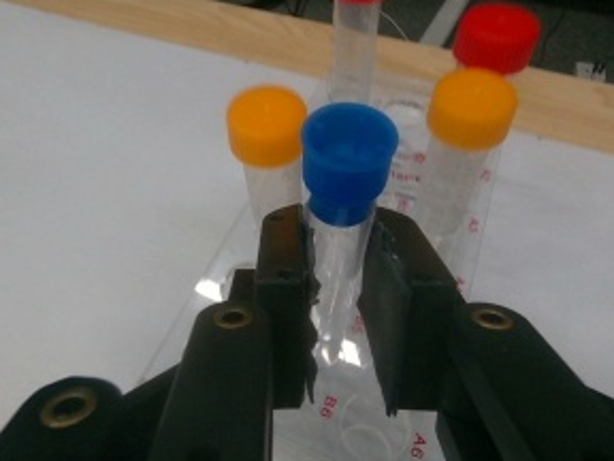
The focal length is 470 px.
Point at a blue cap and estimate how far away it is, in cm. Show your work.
Position in the image: (350, 139)
Edges: (350, 103), (350, 225)
Size in pixels = 225 - 103 = 122 px
True size ≈ 2.0 cm
Distance from the camera = focal length × true size / size in pixels = 470 × 2.0 / 122 = 7.7 cm
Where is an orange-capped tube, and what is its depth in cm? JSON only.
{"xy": [265, 109], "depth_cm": 11.7}
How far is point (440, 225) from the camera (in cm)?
15.0
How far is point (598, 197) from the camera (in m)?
0.247
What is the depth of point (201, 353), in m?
0.063
